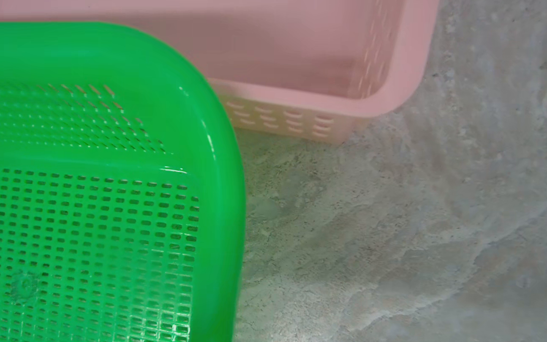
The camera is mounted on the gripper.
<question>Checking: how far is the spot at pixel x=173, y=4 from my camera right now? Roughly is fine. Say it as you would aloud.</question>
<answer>twenty-two centimetres</answer>
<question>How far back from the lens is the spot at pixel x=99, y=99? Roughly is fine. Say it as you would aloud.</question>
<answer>thirteen centimetres</answer>
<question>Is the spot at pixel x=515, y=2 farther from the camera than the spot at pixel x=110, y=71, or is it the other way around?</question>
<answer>the spot at pixel x=515, y=2</answer>
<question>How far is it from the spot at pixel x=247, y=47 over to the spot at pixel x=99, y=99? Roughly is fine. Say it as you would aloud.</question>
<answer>eleven centimetres</answer>
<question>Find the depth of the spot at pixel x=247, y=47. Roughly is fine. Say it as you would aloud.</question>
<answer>twenty-one centimetres</answer>
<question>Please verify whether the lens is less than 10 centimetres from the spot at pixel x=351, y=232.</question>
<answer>no</answer>
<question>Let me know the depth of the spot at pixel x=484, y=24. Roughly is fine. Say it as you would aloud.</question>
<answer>nineteen centimetres</answer>
